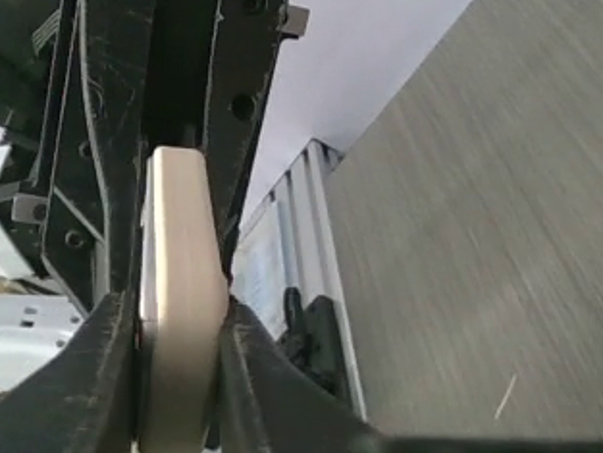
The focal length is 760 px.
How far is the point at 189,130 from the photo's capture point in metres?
0.222

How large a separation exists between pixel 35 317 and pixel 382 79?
1.299ft

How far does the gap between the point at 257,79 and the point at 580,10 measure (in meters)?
0.325

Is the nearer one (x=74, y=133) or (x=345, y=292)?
(x=74, y=133)

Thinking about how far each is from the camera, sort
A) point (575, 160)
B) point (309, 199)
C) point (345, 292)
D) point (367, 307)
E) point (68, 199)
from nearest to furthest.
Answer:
point (68, 199) < point (575, 160) < point (367, 307) < point (345, 292) < point (309, 199)

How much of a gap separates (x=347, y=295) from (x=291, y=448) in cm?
50.3

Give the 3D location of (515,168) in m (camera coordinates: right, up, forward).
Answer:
(0.125, 0.034, 0.470)

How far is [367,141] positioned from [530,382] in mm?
307

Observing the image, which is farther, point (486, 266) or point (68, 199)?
point (486, 266)

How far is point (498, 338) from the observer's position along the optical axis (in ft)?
1.382

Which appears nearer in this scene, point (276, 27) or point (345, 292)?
point (276, 27)

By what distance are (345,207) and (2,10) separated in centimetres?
39.2

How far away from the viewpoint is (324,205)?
670 millimetres

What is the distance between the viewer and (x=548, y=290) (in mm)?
405

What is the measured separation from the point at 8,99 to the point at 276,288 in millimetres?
403

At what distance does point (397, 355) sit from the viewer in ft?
1.606

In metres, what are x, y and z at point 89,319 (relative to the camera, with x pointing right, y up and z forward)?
(-0.035, -0.015, 0.121)

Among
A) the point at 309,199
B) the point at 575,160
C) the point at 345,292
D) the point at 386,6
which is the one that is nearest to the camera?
the point at 575,160

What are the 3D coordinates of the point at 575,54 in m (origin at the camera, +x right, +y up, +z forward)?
(0.158, 0.101, 0.467)

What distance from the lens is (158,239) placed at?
13.6 cm

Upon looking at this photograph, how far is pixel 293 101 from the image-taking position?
0.710 metres

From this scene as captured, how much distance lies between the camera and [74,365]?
0.099m

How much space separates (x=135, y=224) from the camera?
0.191 meters
